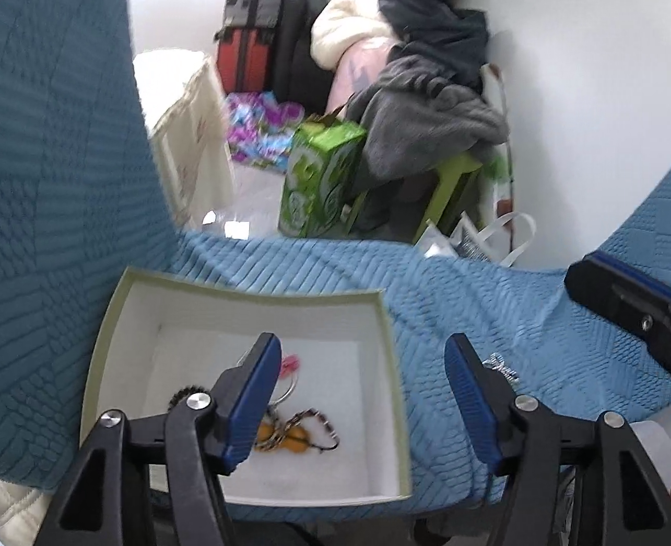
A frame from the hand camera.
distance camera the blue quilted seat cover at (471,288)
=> 43.7 cm
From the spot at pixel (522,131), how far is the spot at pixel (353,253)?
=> 70.6 cm
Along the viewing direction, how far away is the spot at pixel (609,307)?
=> 8.1 cm
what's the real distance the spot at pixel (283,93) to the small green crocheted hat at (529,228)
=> not found
